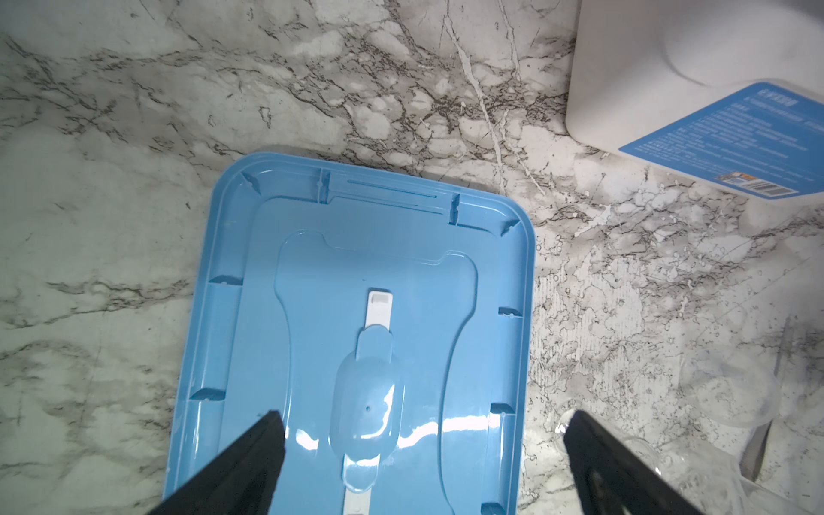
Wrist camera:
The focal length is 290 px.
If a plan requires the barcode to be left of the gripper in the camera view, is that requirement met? no
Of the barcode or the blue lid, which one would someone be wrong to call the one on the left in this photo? the barcode
